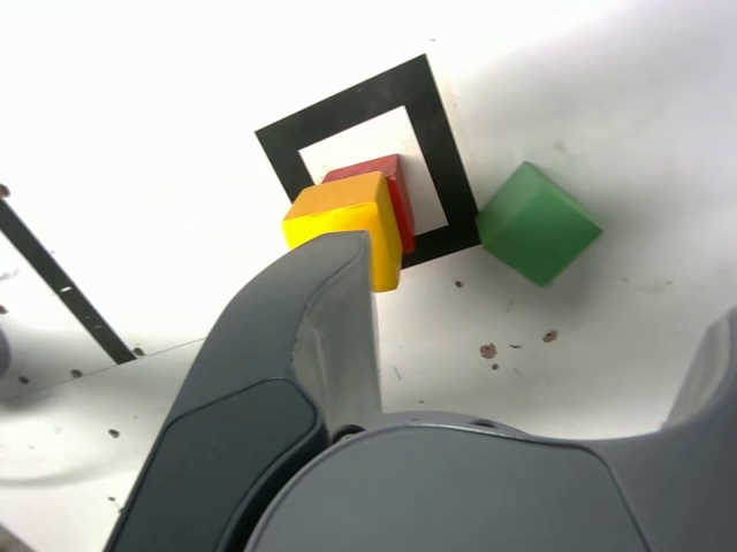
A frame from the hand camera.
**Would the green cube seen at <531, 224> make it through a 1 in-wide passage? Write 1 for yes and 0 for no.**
0

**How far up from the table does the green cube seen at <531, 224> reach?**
It stands 1.7 in high.

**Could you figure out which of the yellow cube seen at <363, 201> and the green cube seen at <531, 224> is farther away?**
That's the green cube.

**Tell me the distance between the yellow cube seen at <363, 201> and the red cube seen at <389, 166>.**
Somewhere around 2.2 in.

